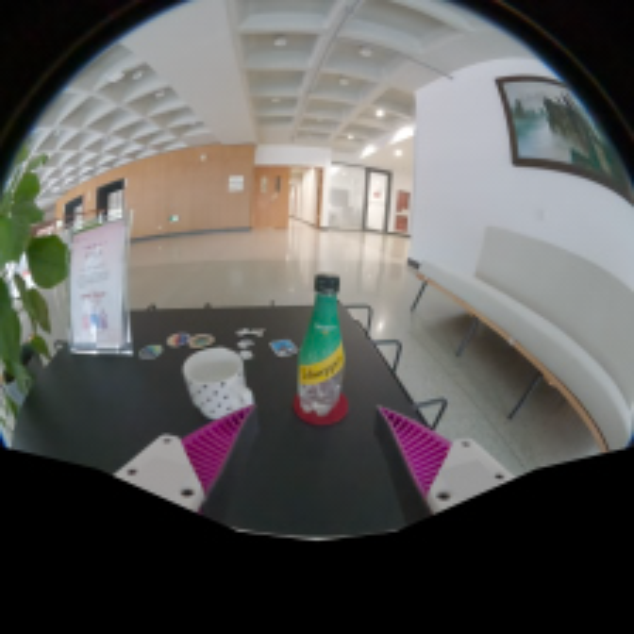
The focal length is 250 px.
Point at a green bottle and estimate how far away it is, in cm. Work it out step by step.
Location: (321, 360)
Opposite edges: (301, 345), (341, 345)
Span in pixels = 341 - 301 = 40 px
True span ~ 5.1 cm
Distance from the camera = focal length * true span / span in pixels = 250 * 5.1 / 40 = 31.9 cm
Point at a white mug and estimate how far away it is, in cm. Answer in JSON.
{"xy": [222, 386], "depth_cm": 30.2}
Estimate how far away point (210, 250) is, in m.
4.086
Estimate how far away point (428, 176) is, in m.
2.685
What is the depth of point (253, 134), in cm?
493.4
